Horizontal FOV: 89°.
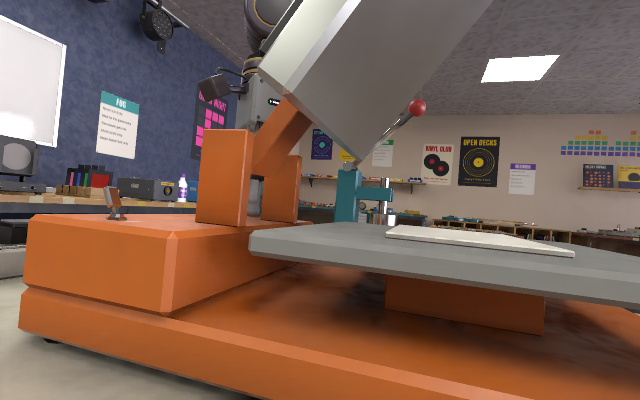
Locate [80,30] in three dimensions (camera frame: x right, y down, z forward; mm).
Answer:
(-1504, -1065, 2038)

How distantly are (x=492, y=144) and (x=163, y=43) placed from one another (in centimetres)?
416.5

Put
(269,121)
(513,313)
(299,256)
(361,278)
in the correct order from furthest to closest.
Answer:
(361,278)
(269,121)
(513,313)
(299,256)

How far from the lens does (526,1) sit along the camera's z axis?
2171mm

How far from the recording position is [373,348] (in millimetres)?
166

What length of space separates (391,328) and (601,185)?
5223 mm

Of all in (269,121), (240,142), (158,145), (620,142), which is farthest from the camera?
(620,142)

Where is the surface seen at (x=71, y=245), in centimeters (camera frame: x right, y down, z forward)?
(-15.5, 2.8, 20.2)

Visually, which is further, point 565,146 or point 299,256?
point 565,146

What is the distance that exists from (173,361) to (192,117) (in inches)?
125.04

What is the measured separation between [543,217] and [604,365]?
4.992m

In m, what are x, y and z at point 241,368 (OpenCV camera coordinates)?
(-0.040, 0.086, 0.165)

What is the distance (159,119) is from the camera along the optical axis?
2.669 m

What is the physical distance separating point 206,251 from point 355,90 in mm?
156

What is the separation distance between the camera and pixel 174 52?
2.765 metres

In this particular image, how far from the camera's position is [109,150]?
7.467ft

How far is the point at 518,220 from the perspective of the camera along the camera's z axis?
4385 millimetres

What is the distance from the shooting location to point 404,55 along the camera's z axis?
270mm

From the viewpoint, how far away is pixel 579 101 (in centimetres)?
381.1

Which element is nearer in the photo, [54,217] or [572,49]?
[54,217]

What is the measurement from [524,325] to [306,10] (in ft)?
0.756

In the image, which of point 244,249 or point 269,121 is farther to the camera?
point 269,121

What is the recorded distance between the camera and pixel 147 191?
1.923m
